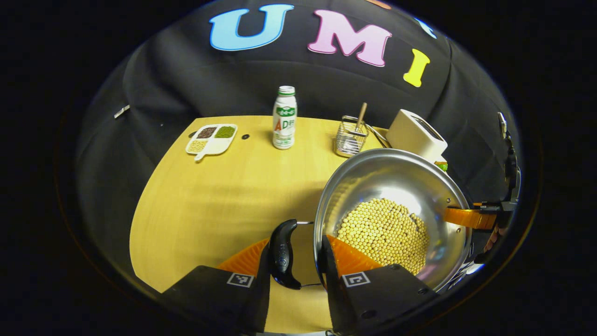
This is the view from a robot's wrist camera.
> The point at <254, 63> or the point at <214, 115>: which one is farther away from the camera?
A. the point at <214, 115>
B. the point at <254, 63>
A
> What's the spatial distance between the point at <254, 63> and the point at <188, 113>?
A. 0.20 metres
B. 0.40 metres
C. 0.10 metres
B
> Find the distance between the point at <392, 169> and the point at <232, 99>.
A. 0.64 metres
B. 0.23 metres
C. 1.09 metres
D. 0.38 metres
A
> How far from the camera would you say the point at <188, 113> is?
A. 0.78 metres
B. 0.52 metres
B
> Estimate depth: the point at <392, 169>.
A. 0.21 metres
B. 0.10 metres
A
